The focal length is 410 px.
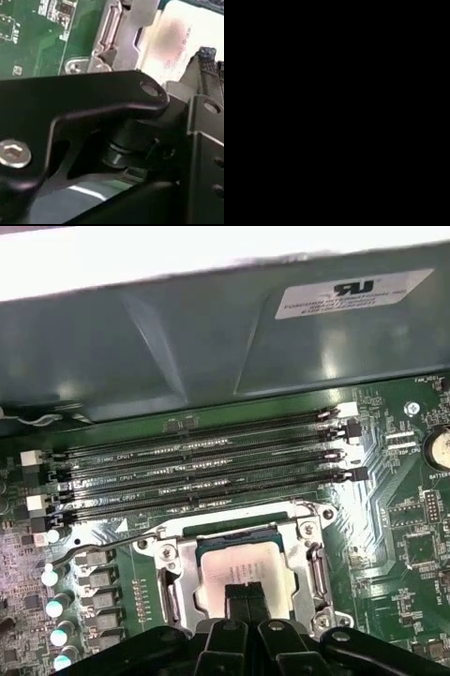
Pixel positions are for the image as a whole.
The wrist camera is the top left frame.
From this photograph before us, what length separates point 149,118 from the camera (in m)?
0.108

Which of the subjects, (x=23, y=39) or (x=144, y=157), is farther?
(x=23, y=39)

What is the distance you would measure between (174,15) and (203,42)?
16 mm

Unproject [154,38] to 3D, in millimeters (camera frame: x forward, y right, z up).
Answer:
(168, 18, 31)

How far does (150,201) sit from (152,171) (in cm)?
2.9

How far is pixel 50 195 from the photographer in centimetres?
21.0

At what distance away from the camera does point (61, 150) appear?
0.322 feet

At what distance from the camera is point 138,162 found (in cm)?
11.0

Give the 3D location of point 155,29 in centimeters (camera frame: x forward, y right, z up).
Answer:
(16.6, 1.8, 3.4)

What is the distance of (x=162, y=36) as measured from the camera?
0.546ft

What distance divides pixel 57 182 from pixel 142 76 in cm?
3.8

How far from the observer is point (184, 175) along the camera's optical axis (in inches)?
3.37

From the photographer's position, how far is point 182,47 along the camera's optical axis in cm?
16.7

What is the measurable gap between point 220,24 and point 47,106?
0.096 metres

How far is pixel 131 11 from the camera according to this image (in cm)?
16.4

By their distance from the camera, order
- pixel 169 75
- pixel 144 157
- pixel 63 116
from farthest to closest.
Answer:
pixel 169 75, pixel 144 157, pixel 63 116

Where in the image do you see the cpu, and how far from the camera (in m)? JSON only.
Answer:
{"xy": [173, 37], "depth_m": 0.166}

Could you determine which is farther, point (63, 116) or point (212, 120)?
point (212, 120)
